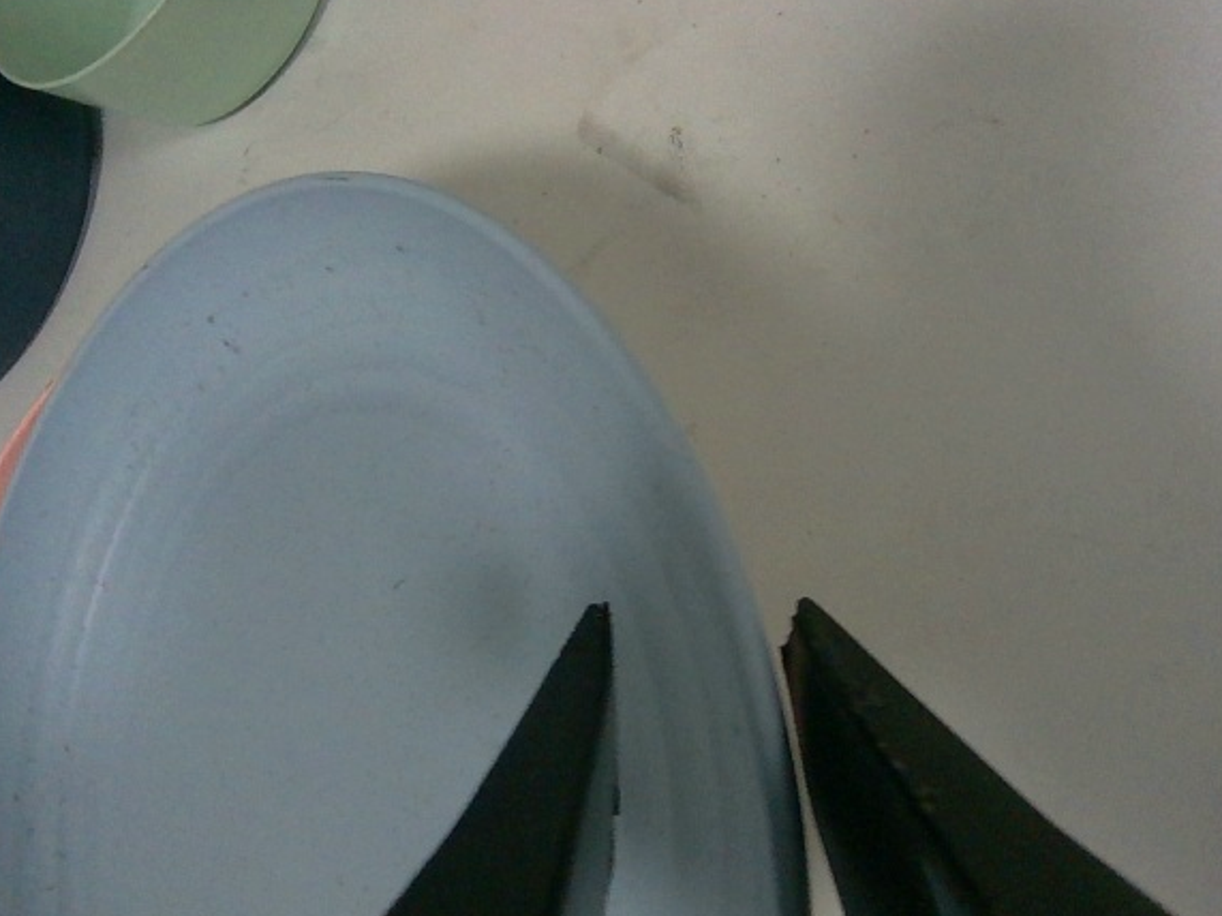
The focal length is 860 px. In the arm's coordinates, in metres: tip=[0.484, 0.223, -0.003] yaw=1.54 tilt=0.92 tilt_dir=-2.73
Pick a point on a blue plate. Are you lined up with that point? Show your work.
Blue plate: at (339, 608)
Spot straight below the gripper: (730, 629)
Error right in the image ≈ -0.074 m
Error up in the image ≈ 0.004 m
Image right, in the arm's axes = (cos(yaw), sin(yaw)) = (cos(1.54), sin(1.54)) = (0.031, 1.000)
Image up, in the arm's axes = (-sin(yaw), cos(yaw)) = (-1.000, 0.031)
Move = error right × image right + error up × image up = -0.074 × (0.031, 1.000) + 0.004 × (-1.000, 0.031) = (-0.006, -0.074) m
Goal = tip + move = (0.484, 0.223) + (-0.006, -0.074) = (0.478, 0.149) m
Length of the move = √((-0.006)² + (-0.074)²) = 0.074 m
Lined up (within 0.02 m)? 0.074 ≥ 0.02, so no
